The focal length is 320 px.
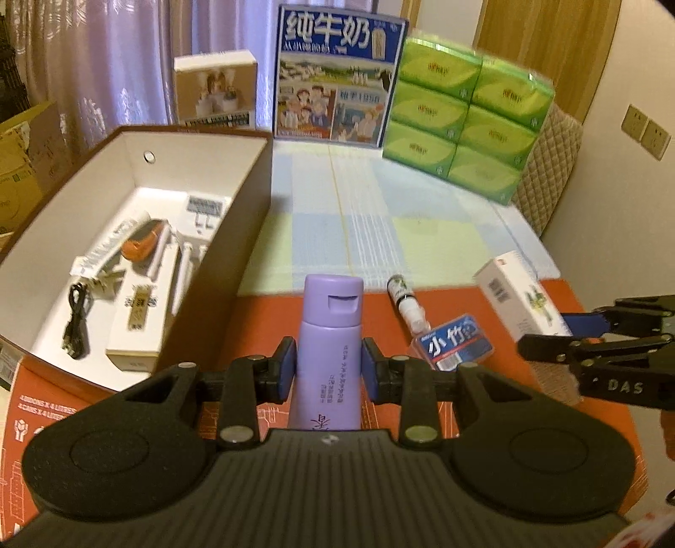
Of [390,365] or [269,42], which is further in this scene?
[269,42]

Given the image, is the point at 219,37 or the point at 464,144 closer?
the point at 464,144

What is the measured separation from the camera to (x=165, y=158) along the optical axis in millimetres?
400

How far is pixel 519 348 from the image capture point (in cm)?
18.4

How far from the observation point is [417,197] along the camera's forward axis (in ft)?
1.68

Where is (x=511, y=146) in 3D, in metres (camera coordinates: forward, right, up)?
(0.451, 0.316, 0.211)

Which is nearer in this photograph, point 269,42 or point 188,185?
point 188,185

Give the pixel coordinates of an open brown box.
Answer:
[253, 190]

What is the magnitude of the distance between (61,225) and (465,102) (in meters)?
0.62

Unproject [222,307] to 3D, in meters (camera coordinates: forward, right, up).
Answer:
(0.284, -0.102, -0.038)

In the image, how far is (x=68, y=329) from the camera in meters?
0.25

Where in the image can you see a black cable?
(76, 321)

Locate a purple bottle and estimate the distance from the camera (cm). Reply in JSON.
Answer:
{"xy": [328, 337], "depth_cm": 13.5}

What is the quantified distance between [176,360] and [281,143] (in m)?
0.51

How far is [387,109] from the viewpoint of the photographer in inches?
21.56

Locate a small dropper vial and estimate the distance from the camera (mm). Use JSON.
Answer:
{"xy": [401, 295], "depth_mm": 332}

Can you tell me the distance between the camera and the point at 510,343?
0.34 meters

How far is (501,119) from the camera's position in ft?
1.41

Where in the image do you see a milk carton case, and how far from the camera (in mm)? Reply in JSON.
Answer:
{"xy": [338, 80], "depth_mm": 503}

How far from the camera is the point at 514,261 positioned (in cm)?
21.1

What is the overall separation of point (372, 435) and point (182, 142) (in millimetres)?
440

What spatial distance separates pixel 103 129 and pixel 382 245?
64.42 inches

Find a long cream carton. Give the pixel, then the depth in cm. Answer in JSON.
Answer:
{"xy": [137, 325], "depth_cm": 25.4}
